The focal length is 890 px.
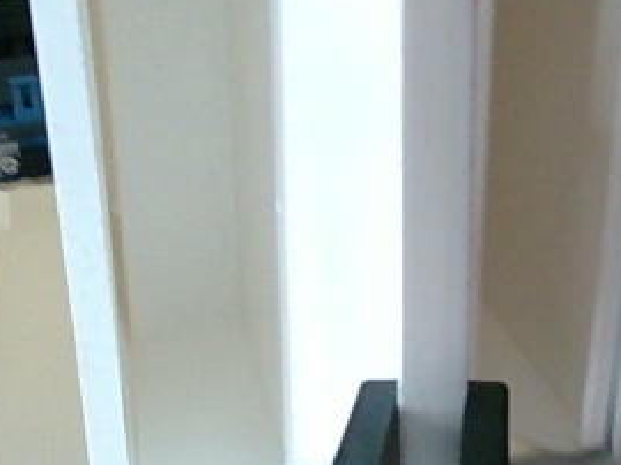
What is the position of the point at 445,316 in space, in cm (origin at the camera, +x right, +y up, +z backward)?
(2.2, -1.4, -14.7)

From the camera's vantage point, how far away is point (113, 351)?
31.6cm

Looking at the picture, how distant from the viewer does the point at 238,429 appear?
46.2 centimetres

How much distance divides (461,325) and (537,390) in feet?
0.963

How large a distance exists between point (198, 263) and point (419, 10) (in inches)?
15.54

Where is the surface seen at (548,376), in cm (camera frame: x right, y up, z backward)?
(11.2, -6.8, -41.9)

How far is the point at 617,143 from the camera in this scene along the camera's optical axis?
0.346 m

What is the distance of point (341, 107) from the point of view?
0.699 feet

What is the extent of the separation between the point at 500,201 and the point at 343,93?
0.260m

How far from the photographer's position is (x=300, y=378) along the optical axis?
0.962ft

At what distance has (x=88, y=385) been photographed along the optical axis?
0.320 meters

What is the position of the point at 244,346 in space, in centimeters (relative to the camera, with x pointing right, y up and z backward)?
(-3.3, -6.1, -51.5)

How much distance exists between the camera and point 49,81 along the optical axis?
0.274m

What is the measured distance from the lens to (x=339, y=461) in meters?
0.140

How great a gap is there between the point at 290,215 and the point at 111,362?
83 mm

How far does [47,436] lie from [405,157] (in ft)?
1.114

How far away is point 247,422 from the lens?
0.466 m
